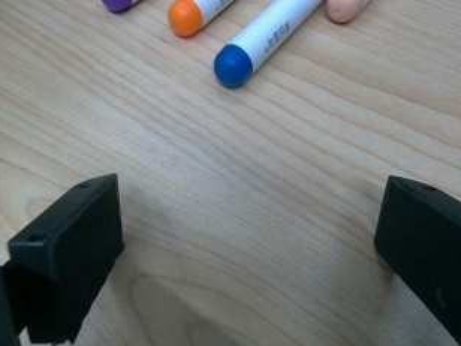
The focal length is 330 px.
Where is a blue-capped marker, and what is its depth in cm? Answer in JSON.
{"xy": [241, 56], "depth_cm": 12.2}
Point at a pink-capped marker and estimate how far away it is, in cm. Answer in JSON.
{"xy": [346, 15], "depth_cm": 14.3}
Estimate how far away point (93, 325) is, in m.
0.092
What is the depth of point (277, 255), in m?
0.101
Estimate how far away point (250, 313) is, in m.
0.093
